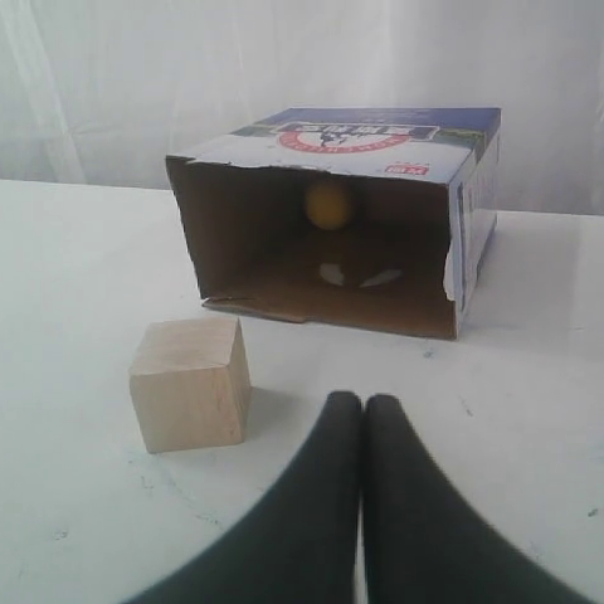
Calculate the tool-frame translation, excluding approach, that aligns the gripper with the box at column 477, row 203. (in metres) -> 0.097 right, 0.049 down
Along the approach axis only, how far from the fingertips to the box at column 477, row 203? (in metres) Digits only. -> 0.385
